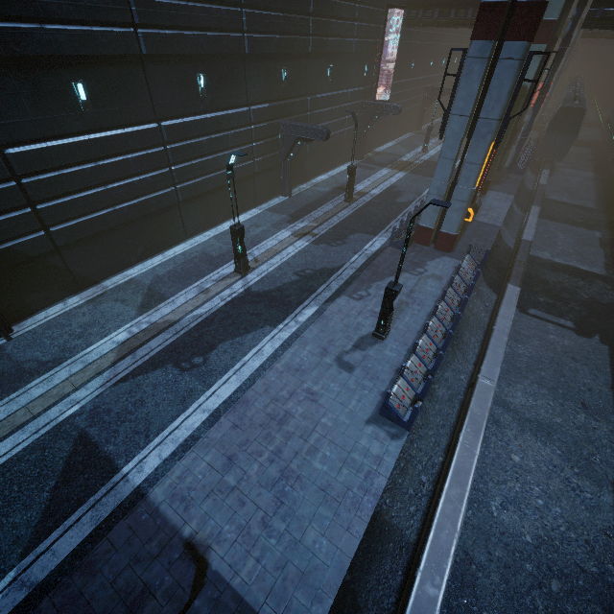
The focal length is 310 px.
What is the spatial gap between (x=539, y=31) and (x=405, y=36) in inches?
619

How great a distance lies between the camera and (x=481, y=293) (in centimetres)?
1584

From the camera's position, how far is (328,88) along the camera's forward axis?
76.5 feet

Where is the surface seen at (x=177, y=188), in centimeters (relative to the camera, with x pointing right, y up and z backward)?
(-669, 614, -1592)

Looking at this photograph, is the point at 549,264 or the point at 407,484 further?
the point at 549,264

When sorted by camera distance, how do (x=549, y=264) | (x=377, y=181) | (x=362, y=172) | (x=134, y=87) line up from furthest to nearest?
(x=362, y=172)
(x=377, y=181)
(x=549, y=264)
(x=134, y=87)

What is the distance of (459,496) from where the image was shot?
27.6 ft

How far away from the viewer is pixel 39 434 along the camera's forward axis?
9.03 metres

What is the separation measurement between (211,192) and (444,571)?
749 inches

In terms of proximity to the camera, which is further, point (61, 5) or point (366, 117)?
point (366, 117)

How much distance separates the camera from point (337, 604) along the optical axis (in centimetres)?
665

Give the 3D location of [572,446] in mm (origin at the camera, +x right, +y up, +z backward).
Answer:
(8897, -4682, -10297)

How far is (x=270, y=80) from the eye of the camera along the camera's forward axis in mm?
18375

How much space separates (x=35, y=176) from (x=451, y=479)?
56.1 ft

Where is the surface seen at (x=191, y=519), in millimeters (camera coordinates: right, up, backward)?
(-2839, -5218, -7539)

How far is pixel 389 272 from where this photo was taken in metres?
15.8

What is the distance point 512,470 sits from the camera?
9.66m

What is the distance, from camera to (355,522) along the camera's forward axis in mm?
7586

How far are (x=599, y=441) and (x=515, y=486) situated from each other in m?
3.89

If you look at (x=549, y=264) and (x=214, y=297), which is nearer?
(x=214, y=297)

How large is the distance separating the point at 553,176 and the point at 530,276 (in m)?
22.5

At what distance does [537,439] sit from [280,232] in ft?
51.0

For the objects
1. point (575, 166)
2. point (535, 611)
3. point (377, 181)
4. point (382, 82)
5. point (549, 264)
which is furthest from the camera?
point (575, 166)
